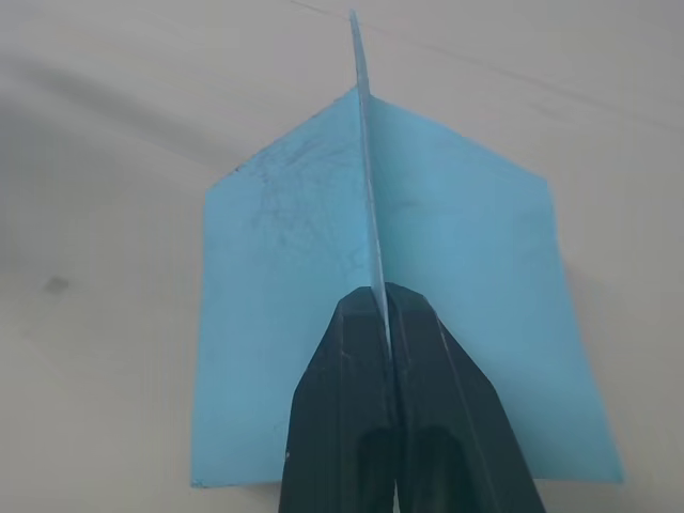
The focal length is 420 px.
Operator: How far is the surface at column 414, row 206 from me, looking through this camera?
Robot: 5.0 inches
Operator: For this image, determine the depth of the surface at column 335, row 356.
Robot: 2.7 inches
Operator: Which is nearest the camera out of the surface at column 426, row 213 and the surface at column 452, row 370?
Robot: the surface at column 452, row 370
Operator: Find the distance between the surface at column 260, row 275 and the camera.
Robot: 5.1 inches
